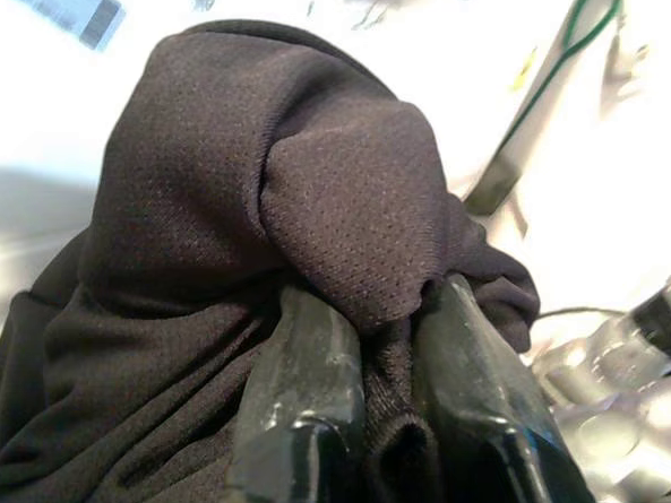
the point at x=14, y=174 depth from viewpoint:
0.159 m
measured depth of the point at x=388, y=306:
0.069 m
depth to the point at x=343, y=244:
0.072 m
the point at x=189, y=418 depth from viewpoint:
0.092 m
the point at x=469, y=2 depth (from camera):
0.314 m
straight-line distance the point at x=388, y=306 to the point at x=14, y=174:
0.155 m
